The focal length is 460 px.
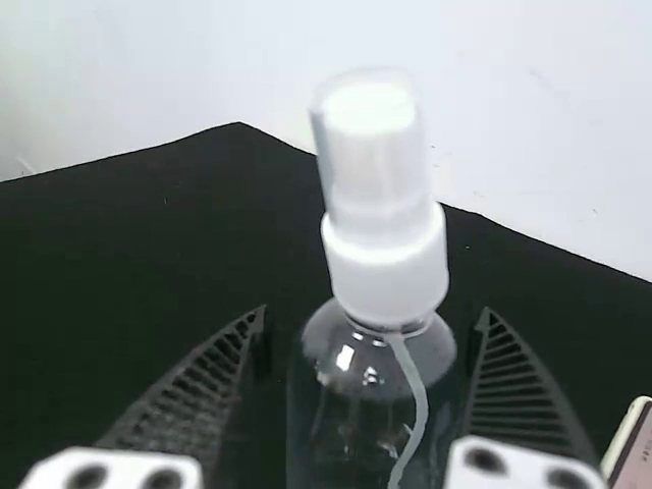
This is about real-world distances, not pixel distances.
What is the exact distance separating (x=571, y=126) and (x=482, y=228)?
3.47 inches

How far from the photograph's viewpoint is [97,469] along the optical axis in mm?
73

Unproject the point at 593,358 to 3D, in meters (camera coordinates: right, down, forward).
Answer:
(0.142, 0.060, 0.240)

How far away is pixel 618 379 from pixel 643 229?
13.3 cm

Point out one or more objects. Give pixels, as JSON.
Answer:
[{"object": "clear bottle", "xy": [358, 418]}]

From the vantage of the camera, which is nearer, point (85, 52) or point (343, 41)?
point (343, 41)

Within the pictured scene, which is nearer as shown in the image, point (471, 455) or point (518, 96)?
point (471, 455)

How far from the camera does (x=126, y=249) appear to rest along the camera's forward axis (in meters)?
0.285

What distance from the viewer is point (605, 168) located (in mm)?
310

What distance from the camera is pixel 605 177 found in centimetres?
31.3

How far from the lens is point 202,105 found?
53.9 centimetres

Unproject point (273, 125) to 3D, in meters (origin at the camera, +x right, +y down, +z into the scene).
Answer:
(-0.047, -0.119, 0.477)

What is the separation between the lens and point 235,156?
0.394 meters

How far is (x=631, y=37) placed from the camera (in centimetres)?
27.0

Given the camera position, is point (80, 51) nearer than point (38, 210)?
No

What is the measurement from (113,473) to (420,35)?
1.134 feet

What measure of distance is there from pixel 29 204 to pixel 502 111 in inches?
13.25

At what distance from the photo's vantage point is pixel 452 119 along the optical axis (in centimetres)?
35.8
